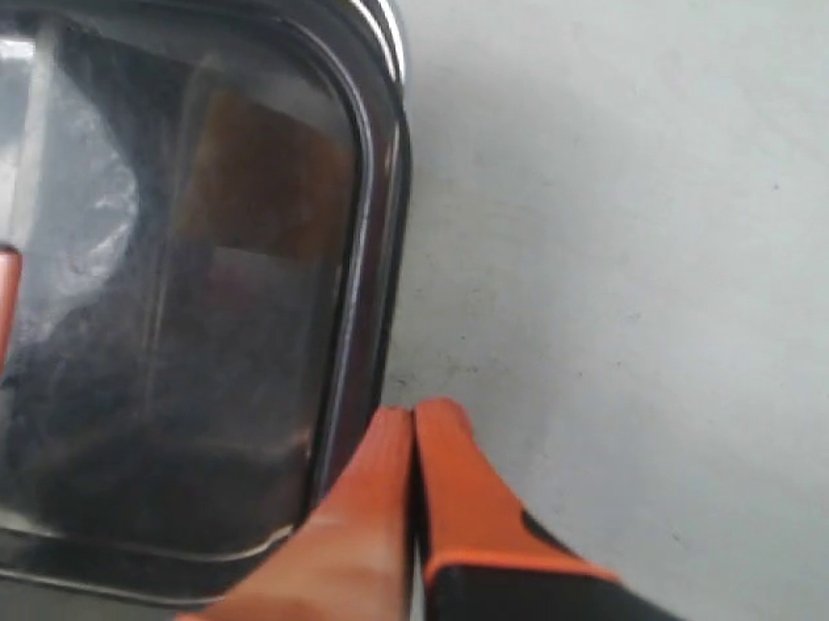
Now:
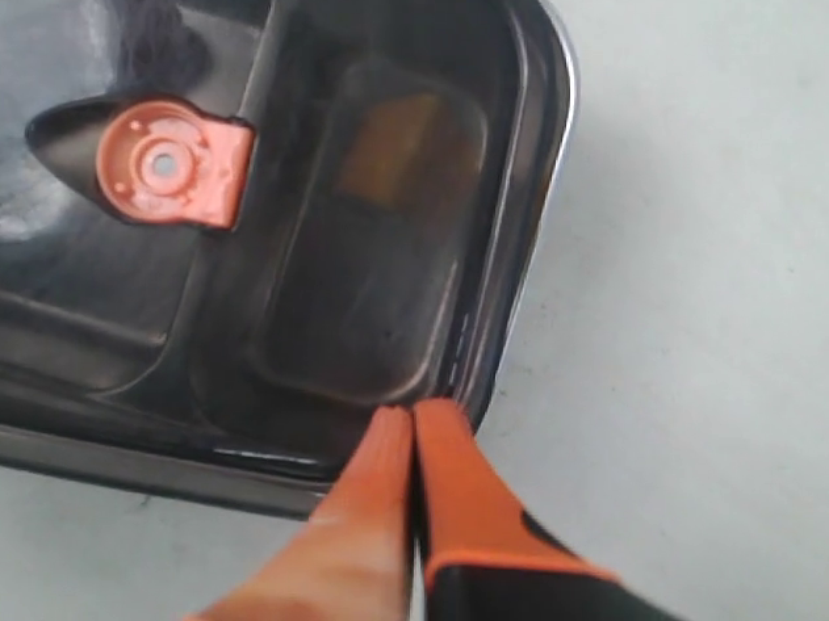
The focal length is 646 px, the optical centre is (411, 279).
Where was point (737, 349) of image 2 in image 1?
[723, 296]
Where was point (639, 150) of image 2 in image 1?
[554, 82]
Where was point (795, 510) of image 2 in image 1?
out of view
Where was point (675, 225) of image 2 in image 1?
[616, 162]
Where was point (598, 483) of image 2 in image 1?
[582, 487]
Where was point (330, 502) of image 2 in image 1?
on the gripper
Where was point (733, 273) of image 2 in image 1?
[700, 205]
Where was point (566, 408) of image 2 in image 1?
[527, 405]
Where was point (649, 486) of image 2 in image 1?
[645, 480]
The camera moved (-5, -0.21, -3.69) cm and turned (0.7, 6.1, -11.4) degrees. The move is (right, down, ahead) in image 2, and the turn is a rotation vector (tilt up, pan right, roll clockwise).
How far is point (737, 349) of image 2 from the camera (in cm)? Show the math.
Same point in image 1: (723, 296)
Lens distortion: small
With the camera's turn undone = (723, 296) rotated by (-0.7, -6.1, 11.4) degrees = (633, 355)
Disparity in x = 633 - 737 = -104 px
Pixels from centre = 633 - 411 = 222 px
Depth = (focal length × move right - pixels from centre × move ahead) / disparity = (646 × (-5) - 222 × (-3.69)) / (-104) = (-3230 - (-819.18)) / (-104) = -2410.82 / (-104) = 23.2 cm
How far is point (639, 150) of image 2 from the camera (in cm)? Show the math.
Same point in image 1: (554, 82)
Lens distortion: small
With the camera's turn undone = (554, 82) rotated by (-0.7, -6.1, 11.4) degrees = (518, 119)
Disparity in x = 518 - 639 = -121 px
Pixels from centre = 518 - 411 = 107 px
Depth = (focal length × move right - pixels from centre × move ahead) / disparity = (646 × (-5) - 107 × (-3.69)) / (-121) = (-3230 - (-394.83)) / (-121) = -2835.17 / (-121) = 23.4 cm
